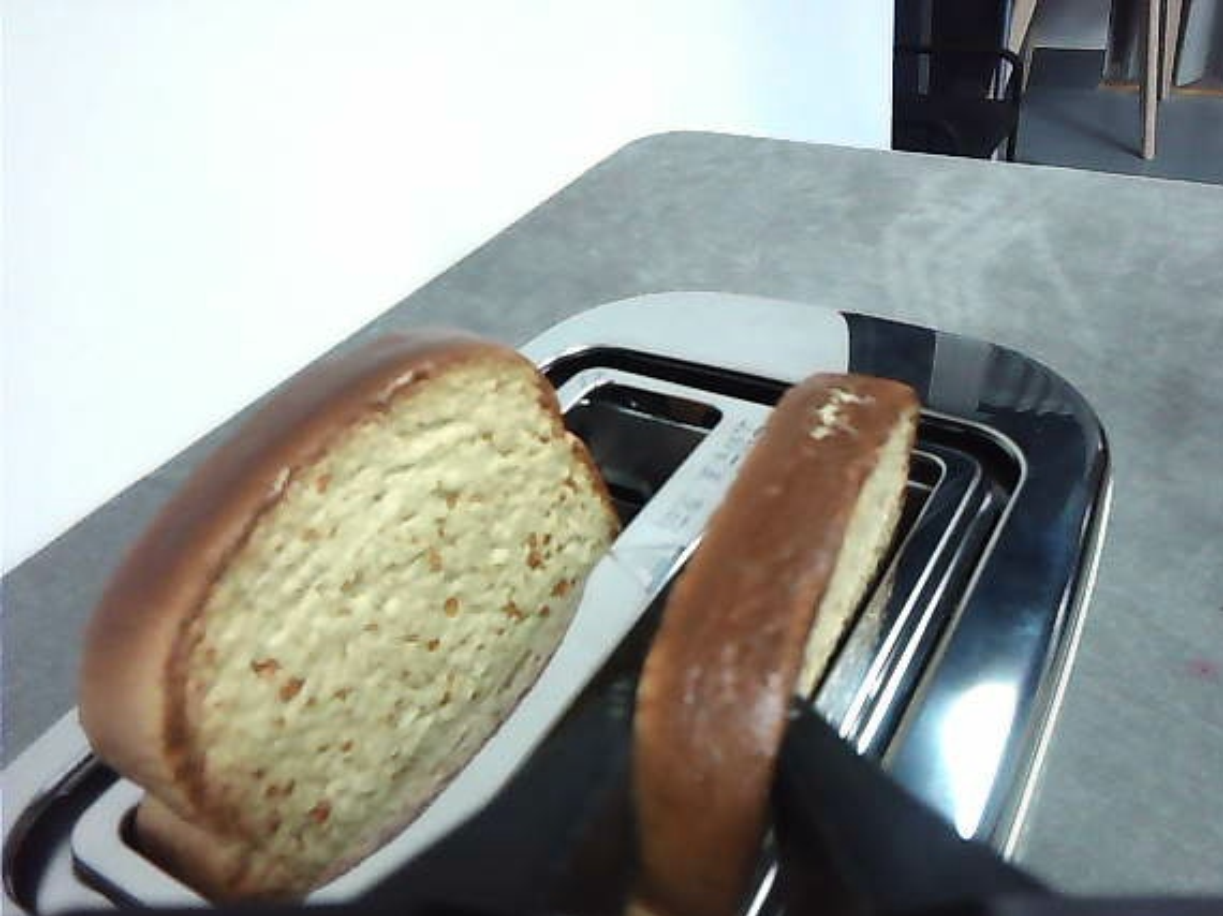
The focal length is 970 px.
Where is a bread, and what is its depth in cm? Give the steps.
Location: (331, 616)
Opposite edges: (146, 802), (553, 396)
Apparent span = sqrt((553 - 146)^2 + (802 - 396)^2) = 575 px
Real span ≈ 10.3 cm
Depth = focal length * real span / apparent span = 970 * 10.3 / 575 = 17.4 cm
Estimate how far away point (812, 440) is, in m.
0.14
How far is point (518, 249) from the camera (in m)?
0.74
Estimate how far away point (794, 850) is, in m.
0.11
